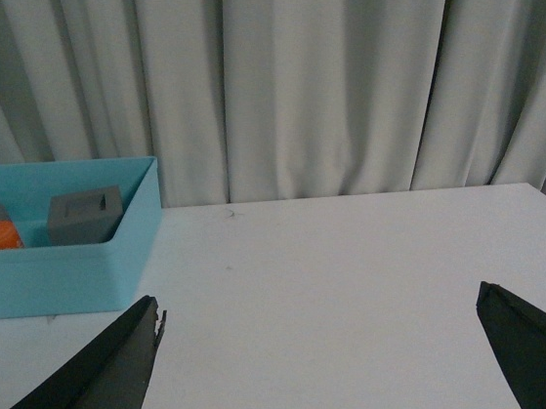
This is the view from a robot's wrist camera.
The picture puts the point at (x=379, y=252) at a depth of 54.6 centimeters.
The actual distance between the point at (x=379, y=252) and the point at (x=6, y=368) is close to 46.0 centimeters.
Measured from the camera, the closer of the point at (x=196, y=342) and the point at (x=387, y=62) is the point at (x=196, y=342).
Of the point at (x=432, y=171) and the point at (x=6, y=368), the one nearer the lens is the point at (x=6, y=368).
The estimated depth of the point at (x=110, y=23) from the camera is 50.4 centimeters.
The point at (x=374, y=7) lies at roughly 52.9 centimeters from the camera.
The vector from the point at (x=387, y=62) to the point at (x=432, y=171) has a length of 21.8 centimeters.
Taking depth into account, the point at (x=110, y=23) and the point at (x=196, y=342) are 41.3 centimeters apart.
